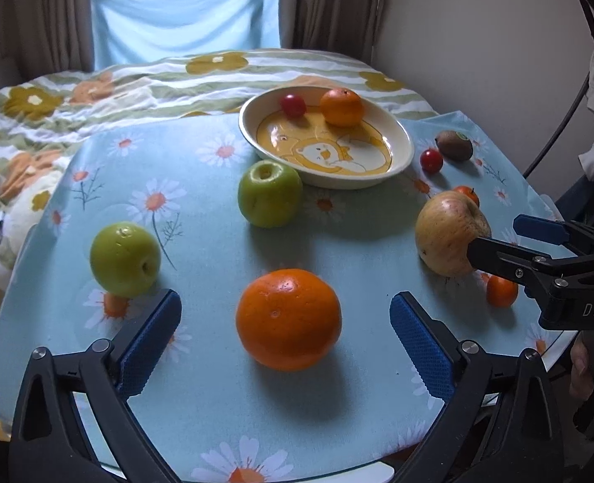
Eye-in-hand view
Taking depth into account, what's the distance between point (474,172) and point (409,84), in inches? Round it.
41 in.
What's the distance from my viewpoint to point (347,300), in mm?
186 mm.
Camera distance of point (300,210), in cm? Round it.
23 cm.
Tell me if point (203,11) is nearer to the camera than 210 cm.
Yes.
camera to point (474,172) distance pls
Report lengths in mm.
308 mm.
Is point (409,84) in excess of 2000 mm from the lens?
No.
